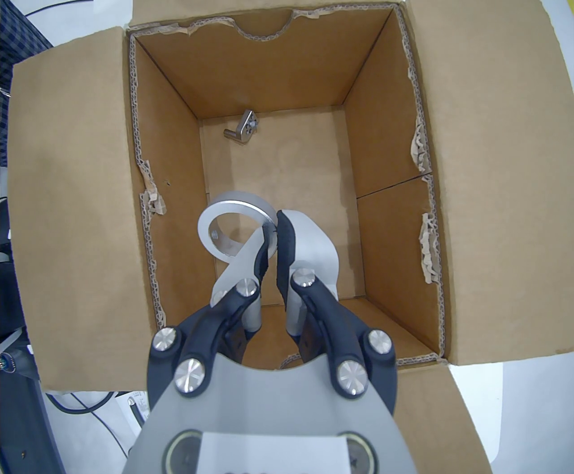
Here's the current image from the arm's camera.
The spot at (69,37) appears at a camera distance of 31.2 centimeters.
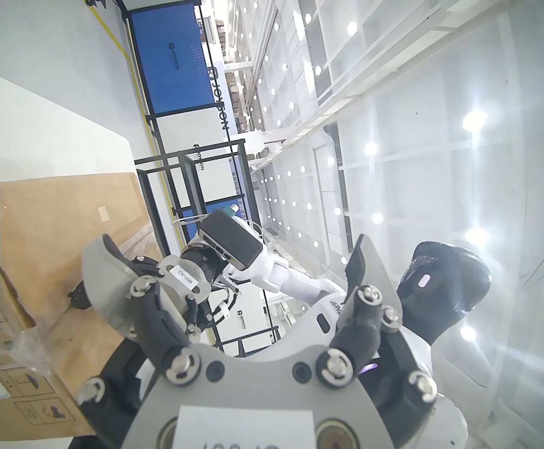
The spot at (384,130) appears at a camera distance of 401.8 centimeters.
